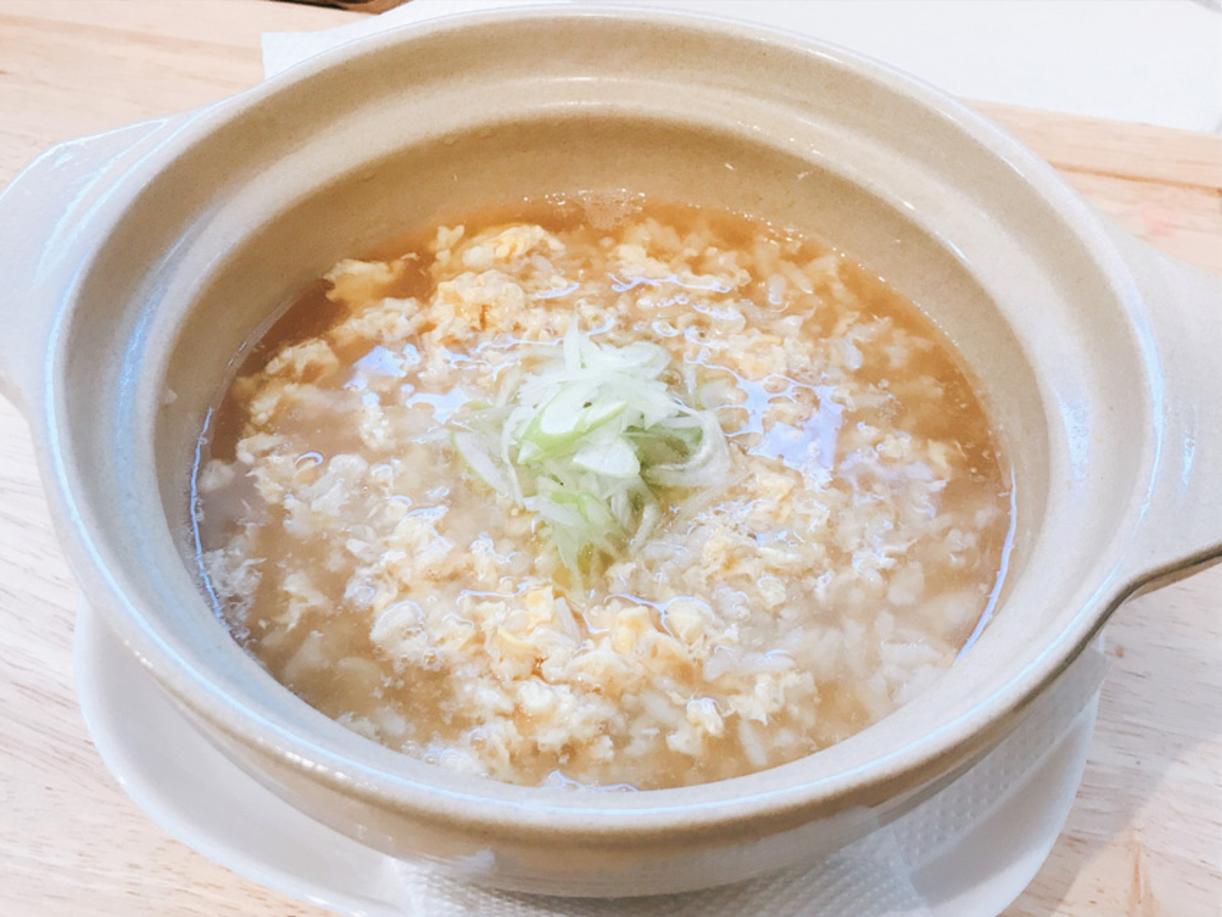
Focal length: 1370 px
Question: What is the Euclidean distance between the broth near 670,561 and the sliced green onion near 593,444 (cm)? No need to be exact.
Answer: 2

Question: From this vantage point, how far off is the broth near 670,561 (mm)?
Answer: 222

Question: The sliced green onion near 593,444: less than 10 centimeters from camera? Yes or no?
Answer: No.

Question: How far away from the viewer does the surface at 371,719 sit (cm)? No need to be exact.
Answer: 21

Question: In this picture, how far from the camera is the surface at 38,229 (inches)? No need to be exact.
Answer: 8

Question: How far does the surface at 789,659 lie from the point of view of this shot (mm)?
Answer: 213

